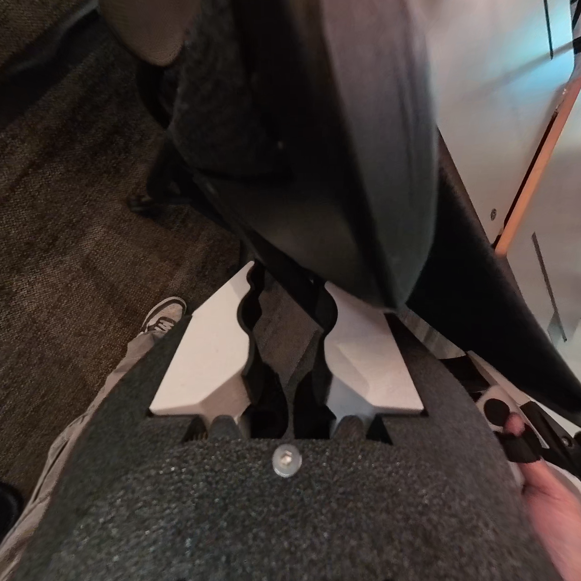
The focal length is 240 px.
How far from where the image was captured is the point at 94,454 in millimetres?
54

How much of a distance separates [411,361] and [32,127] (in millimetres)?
1057

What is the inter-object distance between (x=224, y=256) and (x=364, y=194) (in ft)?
3.256

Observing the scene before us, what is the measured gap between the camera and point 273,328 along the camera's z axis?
1.187 meters

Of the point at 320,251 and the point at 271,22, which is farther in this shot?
the point at 320,251

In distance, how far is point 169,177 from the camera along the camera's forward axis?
0.499 metres

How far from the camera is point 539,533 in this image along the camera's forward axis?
0.685ft

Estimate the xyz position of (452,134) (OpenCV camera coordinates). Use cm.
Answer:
(36.6, -35.1, 54.9)

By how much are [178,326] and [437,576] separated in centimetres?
8.7

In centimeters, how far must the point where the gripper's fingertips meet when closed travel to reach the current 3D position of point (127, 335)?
93.8

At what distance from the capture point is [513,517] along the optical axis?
0.045 m

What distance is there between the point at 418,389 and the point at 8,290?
1.049m

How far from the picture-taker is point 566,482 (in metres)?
0.217

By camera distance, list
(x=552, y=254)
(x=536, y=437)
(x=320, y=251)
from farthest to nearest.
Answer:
1. (x=552, y=254)
2. (x=536, y=437)
3. (x=320, y=251)

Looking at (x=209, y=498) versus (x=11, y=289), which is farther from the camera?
(x=11, y=289)

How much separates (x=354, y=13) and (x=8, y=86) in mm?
1062

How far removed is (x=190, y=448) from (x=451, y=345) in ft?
8.781

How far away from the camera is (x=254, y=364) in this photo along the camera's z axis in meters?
0.076

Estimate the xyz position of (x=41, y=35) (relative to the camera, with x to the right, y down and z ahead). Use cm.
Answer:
(-66.0, -67.6, 64.7)

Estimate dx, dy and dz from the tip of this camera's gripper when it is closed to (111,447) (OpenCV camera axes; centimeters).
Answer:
(-4.0, 5.0, -9.8)

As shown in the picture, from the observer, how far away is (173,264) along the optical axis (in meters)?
0.906

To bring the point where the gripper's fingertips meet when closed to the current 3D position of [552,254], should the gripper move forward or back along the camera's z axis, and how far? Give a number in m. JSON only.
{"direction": "forward", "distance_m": 0.807}

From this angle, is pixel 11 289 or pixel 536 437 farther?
pixel 11 289

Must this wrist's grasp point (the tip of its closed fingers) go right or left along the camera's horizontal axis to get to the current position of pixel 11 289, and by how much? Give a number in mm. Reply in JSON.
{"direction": "left", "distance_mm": 798}

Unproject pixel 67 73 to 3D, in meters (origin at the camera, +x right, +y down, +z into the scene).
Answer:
(-0.624, -0.609, 0.683)

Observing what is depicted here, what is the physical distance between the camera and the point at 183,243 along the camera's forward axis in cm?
91.1

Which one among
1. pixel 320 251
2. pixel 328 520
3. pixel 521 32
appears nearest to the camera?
pixel 328 520
